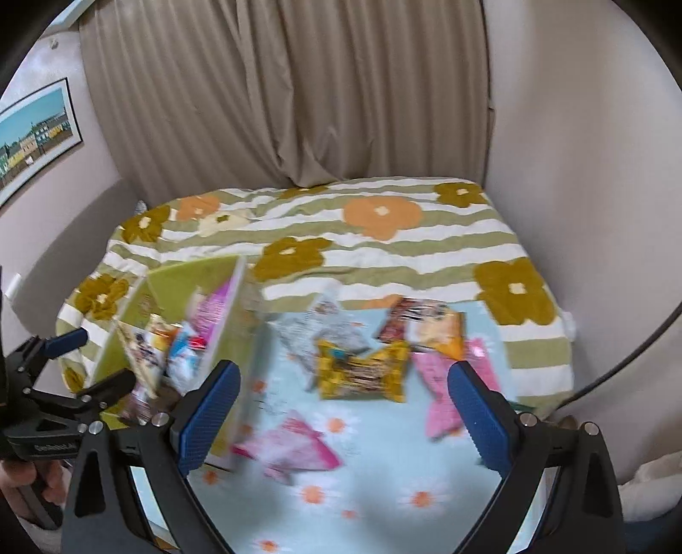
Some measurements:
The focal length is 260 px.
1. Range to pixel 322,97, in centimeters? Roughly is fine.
Depth: 92 centimeters.
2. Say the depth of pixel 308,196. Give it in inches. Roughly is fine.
About 41 inches from the camera.
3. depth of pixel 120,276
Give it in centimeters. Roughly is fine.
Roughly 81 centimeters from the viewpoint.
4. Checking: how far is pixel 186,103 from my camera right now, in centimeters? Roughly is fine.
It's roughly 88 centimeters from the lens.
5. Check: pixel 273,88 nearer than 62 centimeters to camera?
no
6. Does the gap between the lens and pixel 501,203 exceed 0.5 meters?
yes
